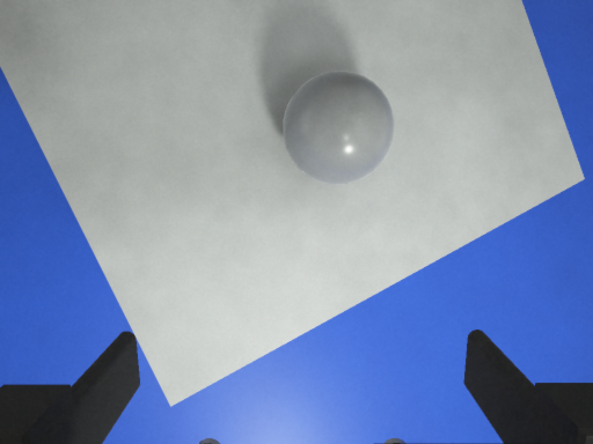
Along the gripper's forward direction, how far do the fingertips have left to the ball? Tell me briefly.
Close to 10 cm.
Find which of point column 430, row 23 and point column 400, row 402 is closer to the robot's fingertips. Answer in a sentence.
That would be point column 400, row 402.
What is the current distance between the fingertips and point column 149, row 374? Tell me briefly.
About 15 cm from point column 149, row 374.
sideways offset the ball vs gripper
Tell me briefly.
Probably 2 cm right.
